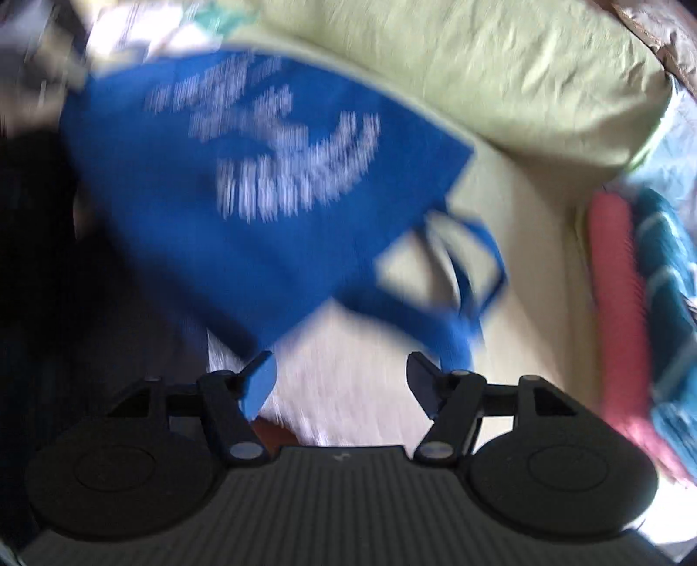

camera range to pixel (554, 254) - 45.6 cm.
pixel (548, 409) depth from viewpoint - 7.2 cm.
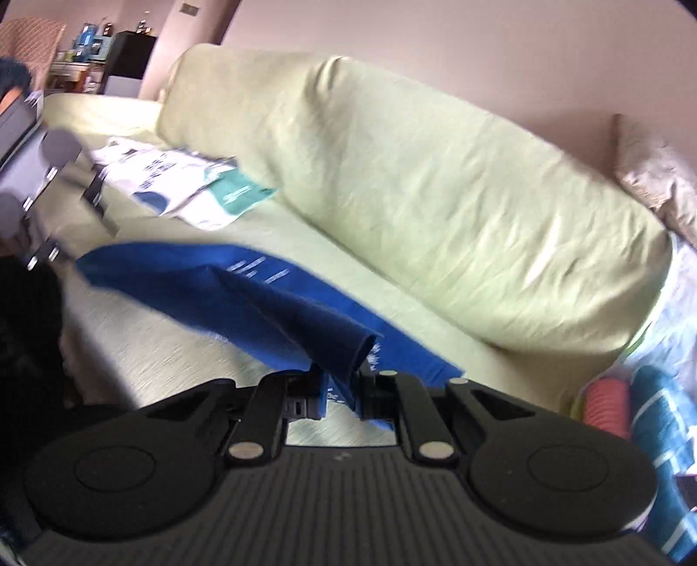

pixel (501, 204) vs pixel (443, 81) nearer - Pixel (501, 204).
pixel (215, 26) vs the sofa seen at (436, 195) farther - Pixel (215, 26).
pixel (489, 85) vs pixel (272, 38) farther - Pixel (272, 38).
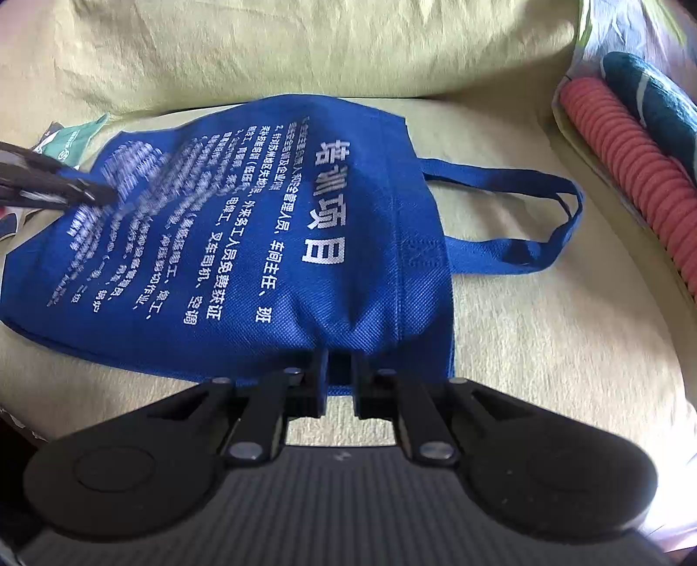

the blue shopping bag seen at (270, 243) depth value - 19.7 cm.
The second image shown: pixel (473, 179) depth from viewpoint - 57.8 cm.
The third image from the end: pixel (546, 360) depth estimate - 31.7 cm.
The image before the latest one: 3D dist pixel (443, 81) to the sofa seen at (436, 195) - 35.7 cm.
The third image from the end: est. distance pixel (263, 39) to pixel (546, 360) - 71.7 cm.
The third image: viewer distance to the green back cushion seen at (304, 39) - 45.4 cm.
